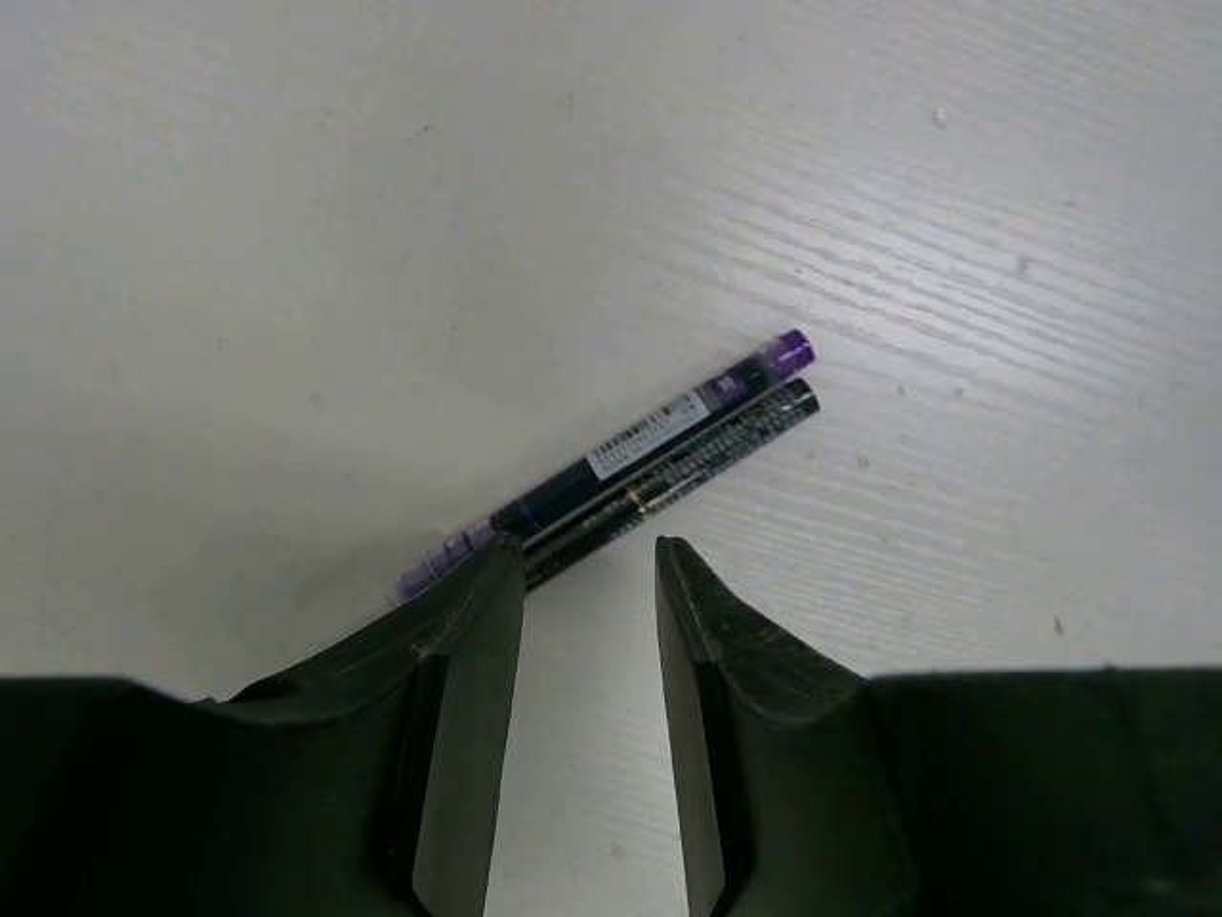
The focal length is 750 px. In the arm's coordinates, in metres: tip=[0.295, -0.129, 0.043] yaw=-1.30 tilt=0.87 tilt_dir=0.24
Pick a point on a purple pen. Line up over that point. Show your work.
Purple pen: pixel (621, 457)
Where the gripper would land: (587, 535)
Gap right in the picture ≈ 0.008 m
Gap up in the picture ≈ 0.018 m
Picture right, in the arm's axes = (cos(yaw), sin(yaw)) = (cos(-1.30), sin(-1.30)) = (0.267, -0.964)
Picture up, in the arm's axes = (-sin(yaw), cos(yaw)) = (0.964, 0.267)
Move = gap right × picture right + gap up × picture up = 0.008 × (0.267, -0.964) + 0.018 × (0.964, 0.267) = (0.019, -0.003) m
New position = tip + move = (0.295, -0.129) + (0.019, -0.003) = (0.314, -0.132) m
Length of the move = √(0.019² + (-0.003)²) = 0.019 m
Already lined up (within 0.02 m)? 0.019 < 0.02, so yes
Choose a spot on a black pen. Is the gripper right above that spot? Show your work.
Black pen: pixel (686, 469)
Where the gripper would land: (587, 535)
Gap right in the picture ≈ 0.023 m
Gap up in the picture ≈ 0.015 m
Picture right, in the arm's axes = (cos(yaw), sin(yaw)) = (cos(-1.30), sin(-1.30)) = (0.267, -0.964)
Picture up, in the arm's axes = (-sin(yaw), cos(yaw)) = (0.964, 0.267)
Move = gap right × picture right + gap up × picture up = 0.023 × (0.267, -0.964) + 0.015 × (0.964, 0.267) = (0.021, -0.018) m
New position = tip + move = (0.295, -0.129) + (0.021, -0.018) = (0.316, -0.147) m
Length of the move = √(0.021² + (-0.018)²) = 0.028 m
Lined up (within 0.02 m)? 0.028 ≥ 0.02, so no
